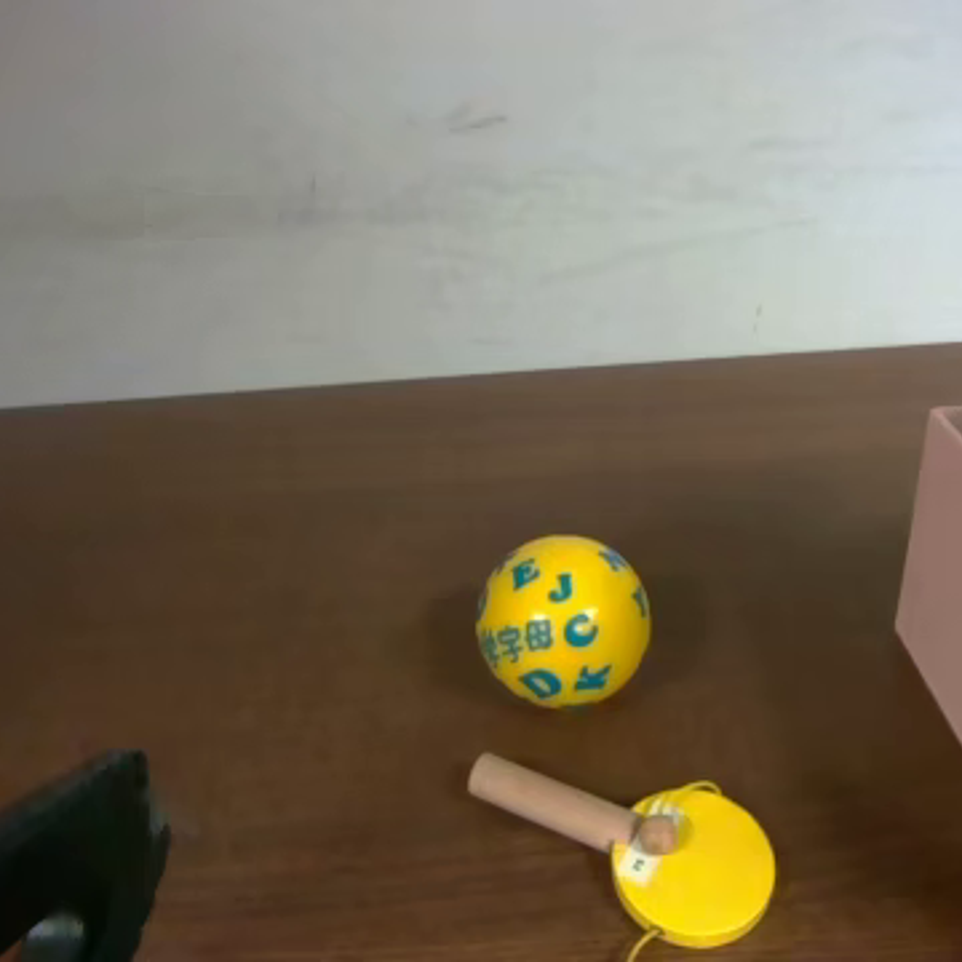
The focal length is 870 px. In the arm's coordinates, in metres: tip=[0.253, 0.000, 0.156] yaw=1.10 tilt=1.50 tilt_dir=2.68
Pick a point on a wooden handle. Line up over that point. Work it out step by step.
Wooden handle: pixel (509, 786)
Going straight down, the gripper lands: below the image
Offset right in the image ≈ -0.031 m
Offset up in the image ≈ 0.132 m
Image right, in the arm's axes = (cos(yaw), sin(yaw)) = (cos(1.10), sin(1.10)) = (0.454, 0.891)
Image up, in the arm's axes = (-sin(yaw), cos(yaw)) = (-0.891, 0.454)
Move = offset right * image right + offset up * image up = -0.031 * (0.454, 0.891) + 0.132 * (-0.891, 0.454) = (-0.132, 0.032) m
New position = tip + move = (0.253, 0.000) + (-0.132, 0.032) = (0.121, 0.032) m
Length of the move = sqrt((-0.132)^2 + 0.032^2) = 0.136 m
Already lined up (within 0.02 m)? 0.136 >= 0.02, so no
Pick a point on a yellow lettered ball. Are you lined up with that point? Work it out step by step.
Yellow lettered ball: pixel (562, 610)
Going straight down, the gripper lands: below the image
Offset right in the image ≈ -0.014 m
Offset up in the image ≈ 0.188 m
Image right, in the arm's axes = (cos(yaw), sin(yaw)) = (cos(1.10), sin(1.10)) = (0.454, 0.891)
Image up, in the arm's axes = (-sin(yaw), cos(yaw)) = (-0.891, 0.454)
Move = offset right * image right + offset up * image up = -0.014 * (0.454, 0.891) + 0.188 * (-0.891, 0.454) = (-0.174, 0.073) m
New position = tip + move = (0.253, 0.000) + (-0.174, 0.073) = (0.079, 0.073) m
Length of the move = sqrt((-0.174)^2 + 0.073^2) = 0.189 m
Lined up (within 0.02 m)? 0.189 >= 0.02, so no
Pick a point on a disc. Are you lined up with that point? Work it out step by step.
Disc: pixel (698, 891)
Going straight down, the gripper lands: below the image
Offset right in the image ≈ 0.027 m
Offset up in the image ≈ 0.095 m
Image right, in the arm's axes = (cos(yaw), sin(yaw)) = (cos(1.10), sin(1.10)) = (0.454, 0.891)
Image up, in the arm's axes = (-sin(yaw), cos(yaw)) = (-0.891, 0.454)
Move = offset right * image right + offset up * image up = 0.027 * (0.454, 0.891) + 0.095 * (-0.891, 0.454) = (-0.072, 0.067) m
New position = tip + move = (0.253, 0.000) + (-0.072, 0.067) = (0.181, 0.067) m
Length of the move = sqrt((-0.072)^2 + 0.067^2) = 0.098 m
Lined up (within 0.02 m)? 0.098 >= 0.02, so no
